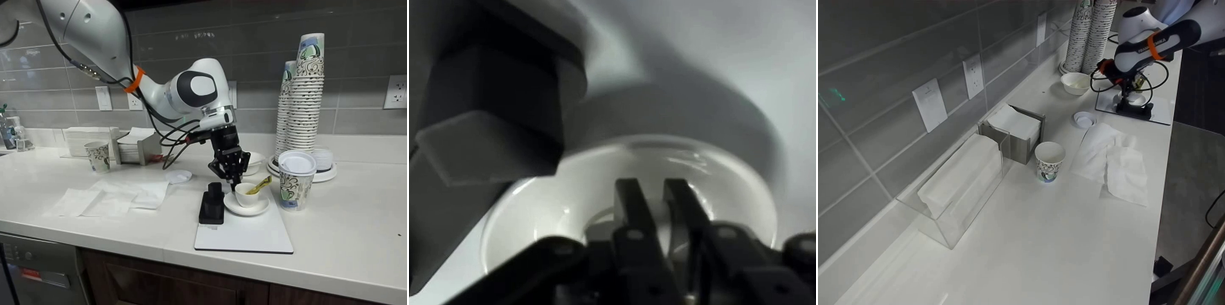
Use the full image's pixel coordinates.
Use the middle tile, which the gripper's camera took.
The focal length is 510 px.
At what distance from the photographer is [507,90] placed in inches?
5.08

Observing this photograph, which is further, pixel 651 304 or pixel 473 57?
pixel 473 57

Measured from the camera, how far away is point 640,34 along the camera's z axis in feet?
0.533

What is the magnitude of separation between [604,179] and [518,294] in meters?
0.090

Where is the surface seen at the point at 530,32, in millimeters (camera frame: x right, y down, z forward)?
(-24, -34, 144)

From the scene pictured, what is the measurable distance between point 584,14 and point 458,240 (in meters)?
0.099

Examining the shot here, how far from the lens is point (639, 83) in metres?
0.174

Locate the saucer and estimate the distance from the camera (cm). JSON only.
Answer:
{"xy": [527, 216], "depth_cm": 18.3}

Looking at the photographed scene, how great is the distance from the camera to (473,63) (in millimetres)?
132

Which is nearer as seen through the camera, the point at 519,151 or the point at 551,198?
the point at 519,151

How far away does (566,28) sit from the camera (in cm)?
15.7

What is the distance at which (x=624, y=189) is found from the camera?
161 millimetres

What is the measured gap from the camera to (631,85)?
174mm

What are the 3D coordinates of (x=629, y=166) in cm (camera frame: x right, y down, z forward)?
(0.6, 0.5, 18.4)

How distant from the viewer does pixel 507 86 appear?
0.130 meters

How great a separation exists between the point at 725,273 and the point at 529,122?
0.057m

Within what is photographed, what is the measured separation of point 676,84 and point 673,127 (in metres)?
0.019
